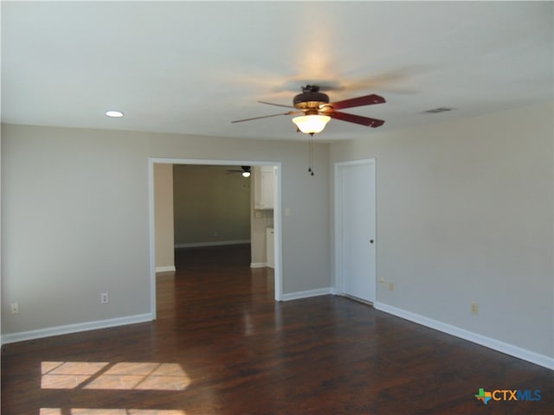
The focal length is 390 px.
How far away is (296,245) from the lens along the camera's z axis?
594 cm

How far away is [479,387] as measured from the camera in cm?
314

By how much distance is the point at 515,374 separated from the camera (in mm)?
3354

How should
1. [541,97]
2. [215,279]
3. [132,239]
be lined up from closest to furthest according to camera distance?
[541,97]
[132,239]
[215,279]

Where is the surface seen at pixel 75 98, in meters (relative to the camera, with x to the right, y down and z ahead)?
(-1.64, -0.88, 3.17)

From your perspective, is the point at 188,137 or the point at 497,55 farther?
the point at 188,137

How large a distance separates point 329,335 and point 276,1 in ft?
11.9

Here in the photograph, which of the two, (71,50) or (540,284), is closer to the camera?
(71,50)

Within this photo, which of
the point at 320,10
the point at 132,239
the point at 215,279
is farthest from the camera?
the point at 215,279

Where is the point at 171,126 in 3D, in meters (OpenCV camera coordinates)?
(-1.21, -0.93, 4.50)

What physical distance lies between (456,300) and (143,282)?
12.2 ft

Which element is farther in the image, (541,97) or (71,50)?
(541,97)

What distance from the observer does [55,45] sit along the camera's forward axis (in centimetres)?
203

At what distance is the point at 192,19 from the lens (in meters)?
1.76

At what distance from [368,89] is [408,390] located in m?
2.38

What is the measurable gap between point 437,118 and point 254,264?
530cm

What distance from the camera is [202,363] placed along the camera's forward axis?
12.0ft

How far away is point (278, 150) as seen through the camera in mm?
5766

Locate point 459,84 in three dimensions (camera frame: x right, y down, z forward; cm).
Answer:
(132, -89, 281)

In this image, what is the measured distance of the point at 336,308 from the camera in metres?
5.41

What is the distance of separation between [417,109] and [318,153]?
8.33 feet

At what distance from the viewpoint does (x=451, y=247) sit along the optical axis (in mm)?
4340

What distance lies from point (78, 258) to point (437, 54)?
14.0 ft
